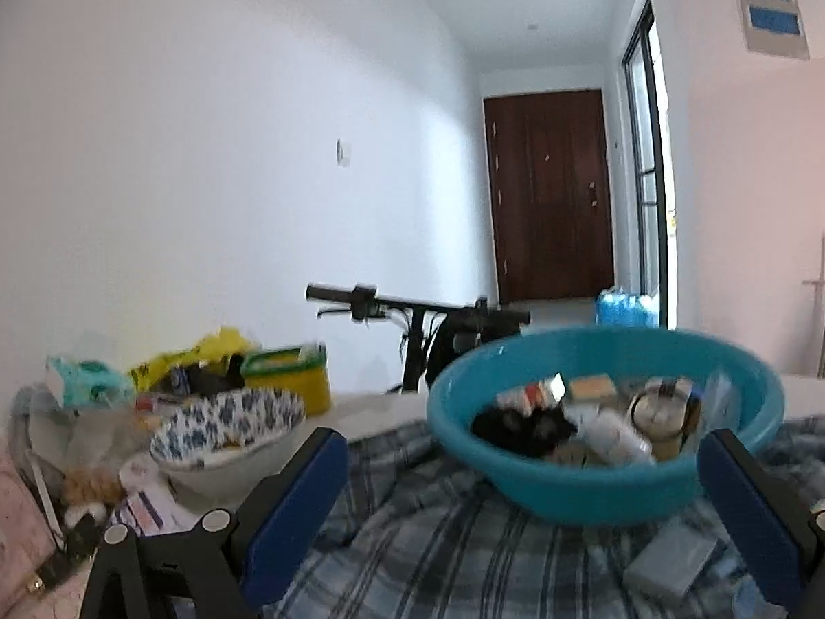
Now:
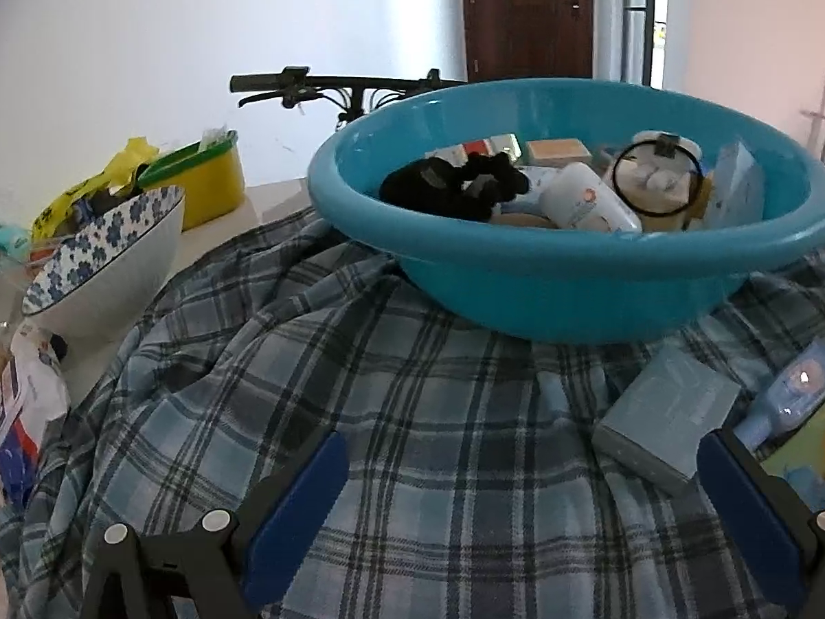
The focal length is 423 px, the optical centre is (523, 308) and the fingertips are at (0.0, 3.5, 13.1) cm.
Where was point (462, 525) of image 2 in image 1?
out of view
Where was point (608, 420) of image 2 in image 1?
[632, 567]
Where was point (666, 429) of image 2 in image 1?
[669, 569]
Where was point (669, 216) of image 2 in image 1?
[670, 439]
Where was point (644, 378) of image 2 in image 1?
[655, 542]
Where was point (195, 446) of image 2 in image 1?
[359, 587]
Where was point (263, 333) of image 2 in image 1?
[394, 520]
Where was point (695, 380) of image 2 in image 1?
[689, 540]
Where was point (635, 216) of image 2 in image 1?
[647, 442]
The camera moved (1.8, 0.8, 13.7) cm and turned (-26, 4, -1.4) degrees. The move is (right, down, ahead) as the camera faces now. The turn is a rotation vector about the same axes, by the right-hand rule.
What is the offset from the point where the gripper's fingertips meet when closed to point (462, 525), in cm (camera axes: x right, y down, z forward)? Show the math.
Same point in image 1: out of view, so can't triangulate
Estimated depth ≈ 15.3 cm
Right of the camera ≈ -2.4 cm
Down from the camera ≈ 8.7 cm
Offset = (right, down, depth) - fingertips = (-2.4, 8.7, 15.3) - (0.0, 3.5, 13.1) = (-2.4, 5.2, 2.2) cm
Would closing now pinch that exact spot? no
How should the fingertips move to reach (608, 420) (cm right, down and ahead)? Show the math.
Same point in image 1: (632, 567)
Lens distortion: too large to triangulate
Estimated depth ≈ 16.8 cm
Right of the camera ≈ 3.5 cm
Down from the camera ≈ 4.6 cm
Offset = (right, down, depth) - fingertips = (3.5, 4.6, 16.8) - (0.0, 3.5, 13.1) = (3.5, 1.1, 3.7) cm
Would closing now pinch that exact spot? no
